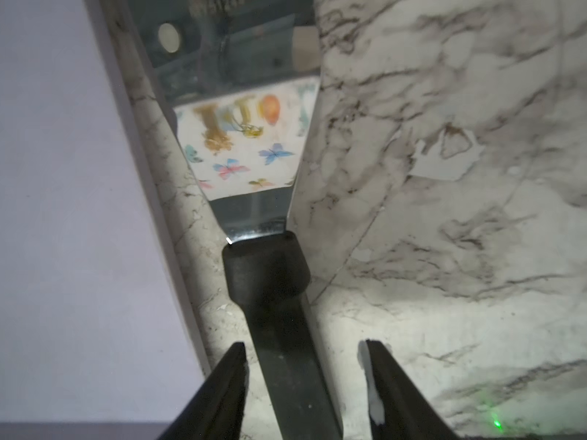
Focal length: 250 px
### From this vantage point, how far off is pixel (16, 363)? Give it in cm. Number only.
14.8

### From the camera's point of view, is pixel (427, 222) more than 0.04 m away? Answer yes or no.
Yes.

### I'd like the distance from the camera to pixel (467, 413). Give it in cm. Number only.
13.3

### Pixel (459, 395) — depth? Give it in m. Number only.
0.129

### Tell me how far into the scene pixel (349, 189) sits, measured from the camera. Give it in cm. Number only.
9.9

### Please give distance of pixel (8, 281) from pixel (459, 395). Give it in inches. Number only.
9.4

